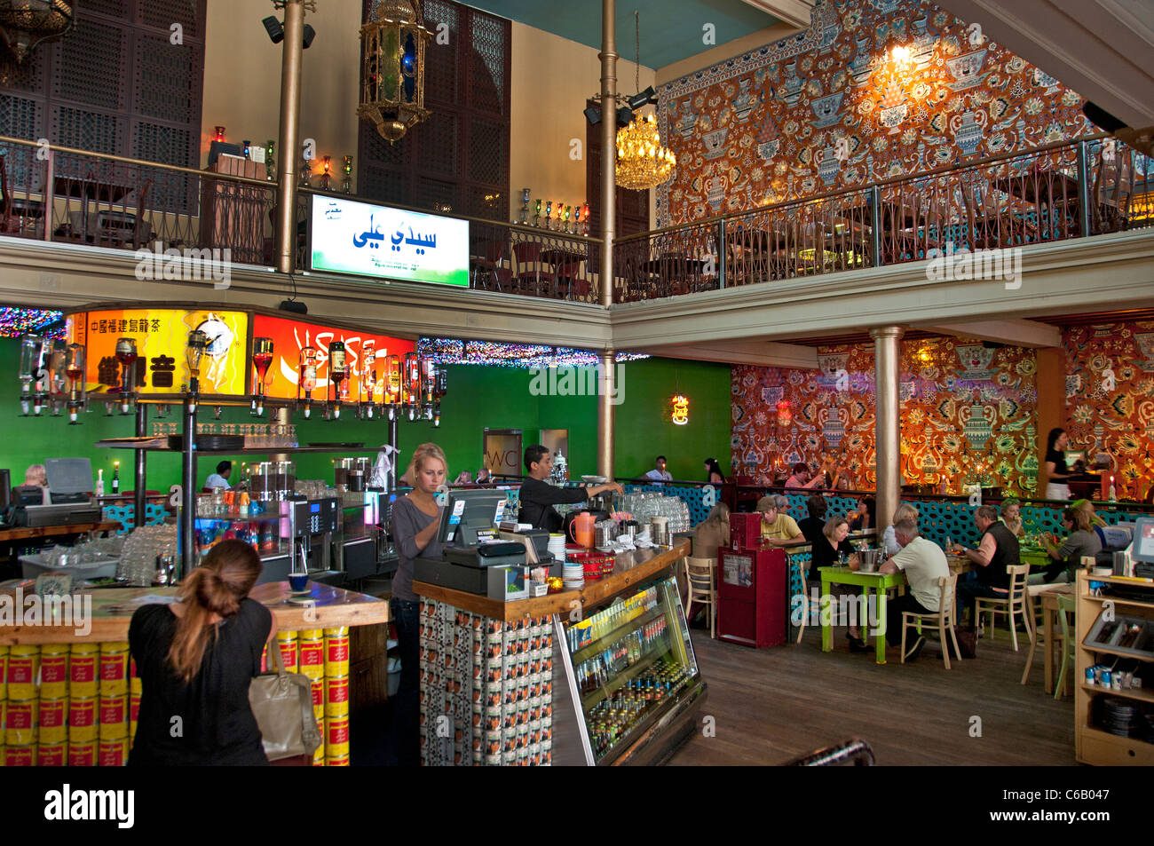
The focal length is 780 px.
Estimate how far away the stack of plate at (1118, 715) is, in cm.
452.0
